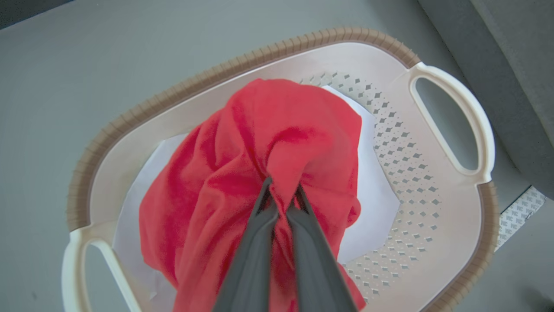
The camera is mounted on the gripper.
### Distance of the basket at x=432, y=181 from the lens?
approximately 200 millimeters

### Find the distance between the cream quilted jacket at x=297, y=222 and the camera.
There isn't a cream quilted jacket in this view.

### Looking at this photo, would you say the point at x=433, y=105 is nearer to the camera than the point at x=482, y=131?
no

